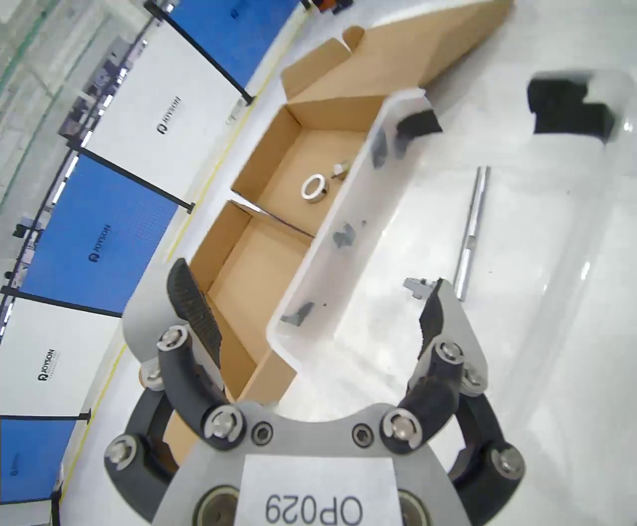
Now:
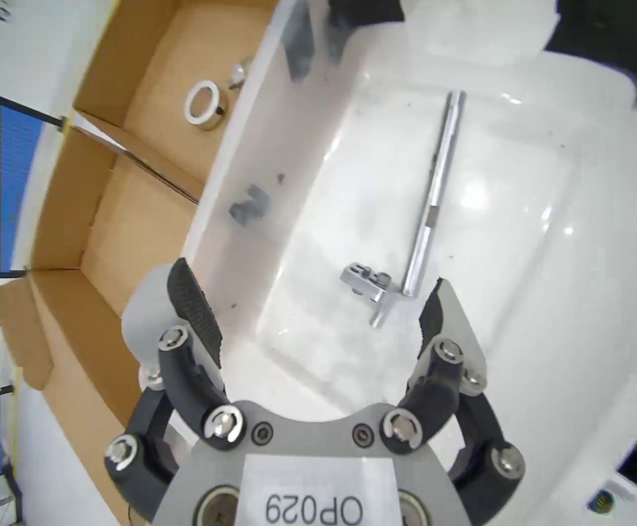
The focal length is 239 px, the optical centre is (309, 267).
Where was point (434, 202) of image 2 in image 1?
[472, 233]
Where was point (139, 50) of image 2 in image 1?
[274, 158]
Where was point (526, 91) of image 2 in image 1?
[534, 160]
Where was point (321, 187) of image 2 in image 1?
[390, 231]
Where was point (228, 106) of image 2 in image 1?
[329, 189]
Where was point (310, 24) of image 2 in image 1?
[385, 140]
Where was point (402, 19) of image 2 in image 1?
[441, 130]
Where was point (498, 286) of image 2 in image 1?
[530, 289]
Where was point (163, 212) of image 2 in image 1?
[277, 253]
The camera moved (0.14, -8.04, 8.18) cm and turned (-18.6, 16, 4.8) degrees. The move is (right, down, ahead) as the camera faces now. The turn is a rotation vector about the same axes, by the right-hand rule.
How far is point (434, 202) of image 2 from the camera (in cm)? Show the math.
In image 1: (472, 233)
Lens distortion: small
Without the rotation = (472, 233) rotated by (18.6, -16, -4.8) degrees = (393, 147)
Shift in y = 147 - 202 = -55 px
Pixels from centre = 147 - 267 = -120 px
Depth = (focal length * move down - pixels from centre * move ahead) / shift = (239 * (-8.04) - (-120) * 8.18) / (-55) = (-1921.56 - (-981.6)) / (-55) = -939.96 / (-55) = 17.1 cm
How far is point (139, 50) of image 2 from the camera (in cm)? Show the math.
In image 1: (274, 158)
Lens distortion: too large to triangulate
Depth ≈ 30.0 cm
